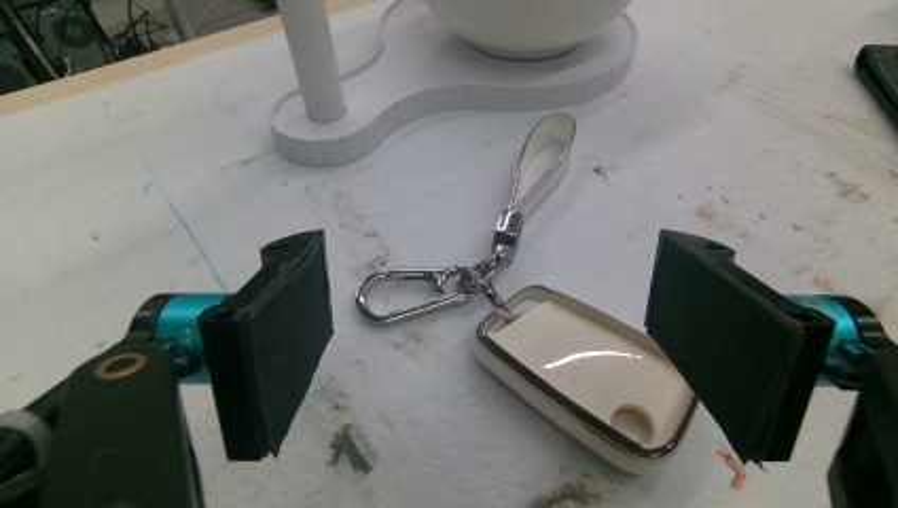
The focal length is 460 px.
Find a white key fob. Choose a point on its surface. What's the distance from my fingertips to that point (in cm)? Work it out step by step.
Where the fingertips would meet: at (488, 284), depth ≈ 11.4 cm
White key fob: at (581, 365), depth ≈ 14.7 cm
Ahead = object depth - fingertip depth = 14.7 - 11.4 = 3.3 cm
Right of the fingertips ≈ 3.3 cm
Down from the fingertips ≈ 2.8 cm
Total distance = sqrt(ahead^2 + right^2 + down^2) = sqrt(3.3^2 + 3.3^2 + 2.8^2) = 5.4 cm
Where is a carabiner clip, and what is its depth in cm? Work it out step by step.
Pixel: (435, 276)
Edge pixels: (356, 302), (467, 284)
Size in pixels = sqrt((467 - 356)^2 + (302 - 284)^2) = 112 px
Physical size ≈ 4.3 cm
Distance = focal length * physical size / size in pixels = 460 * 4.3 / 112 = 17.7 cm
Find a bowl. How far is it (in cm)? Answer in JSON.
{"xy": [515, 28], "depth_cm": 24.2}
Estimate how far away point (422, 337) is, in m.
0.17
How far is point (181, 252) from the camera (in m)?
0.19
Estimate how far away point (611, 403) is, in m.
0.14
